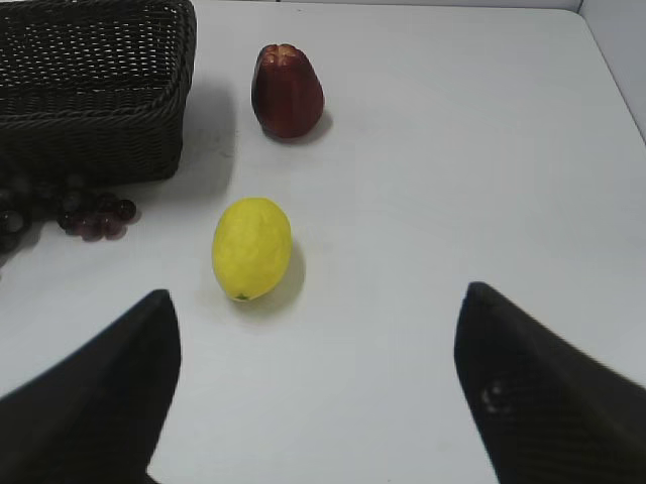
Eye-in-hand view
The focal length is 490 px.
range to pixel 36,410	0.071 metres
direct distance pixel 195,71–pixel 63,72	0.136 metres
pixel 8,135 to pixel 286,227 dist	0.217 metres
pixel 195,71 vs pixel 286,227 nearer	pixel 286,227
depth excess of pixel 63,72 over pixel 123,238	0.089 metres
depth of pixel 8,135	0.372 metres
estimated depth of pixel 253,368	0.354 metres
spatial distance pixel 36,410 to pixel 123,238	0.380 metres
